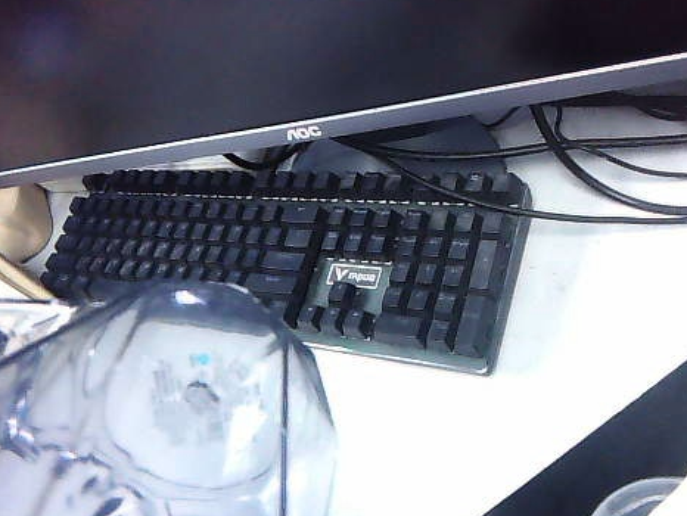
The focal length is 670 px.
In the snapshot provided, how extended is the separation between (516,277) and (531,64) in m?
0.159

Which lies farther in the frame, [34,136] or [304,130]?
[34,136]

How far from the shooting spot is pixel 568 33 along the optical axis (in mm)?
319

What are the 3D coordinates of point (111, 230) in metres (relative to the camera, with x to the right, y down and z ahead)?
(-0.204, -0.024, 0.604)

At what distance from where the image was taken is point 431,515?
1.314 feet

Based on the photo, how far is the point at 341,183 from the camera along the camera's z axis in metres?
0.501

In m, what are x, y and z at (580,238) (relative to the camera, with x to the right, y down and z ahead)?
(0.163, -0.014, 0.457)

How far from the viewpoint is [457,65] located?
0.349 meters

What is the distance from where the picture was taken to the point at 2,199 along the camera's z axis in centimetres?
69.6

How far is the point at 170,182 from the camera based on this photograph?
599 millimetres

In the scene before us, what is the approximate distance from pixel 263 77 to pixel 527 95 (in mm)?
145

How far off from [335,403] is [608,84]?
0.879 ft

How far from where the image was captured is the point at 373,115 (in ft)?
1.277

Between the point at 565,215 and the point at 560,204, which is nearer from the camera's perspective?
the point at 565,215

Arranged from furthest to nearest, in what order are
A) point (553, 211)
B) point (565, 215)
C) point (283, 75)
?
1. point (553, 211)
2. point (565, 215)
3. point (283, 75)

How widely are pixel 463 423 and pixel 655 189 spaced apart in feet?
0.676

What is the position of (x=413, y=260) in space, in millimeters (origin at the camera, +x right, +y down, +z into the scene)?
(47, 1, 445)

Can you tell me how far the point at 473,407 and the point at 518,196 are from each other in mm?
139

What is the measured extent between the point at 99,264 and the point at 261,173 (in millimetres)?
167

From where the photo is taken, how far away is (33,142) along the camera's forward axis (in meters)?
0.476

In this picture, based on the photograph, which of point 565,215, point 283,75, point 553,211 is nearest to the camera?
point 283,75

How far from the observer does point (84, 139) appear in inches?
18.20

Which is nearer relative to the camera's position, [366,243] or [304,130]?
[304,130]
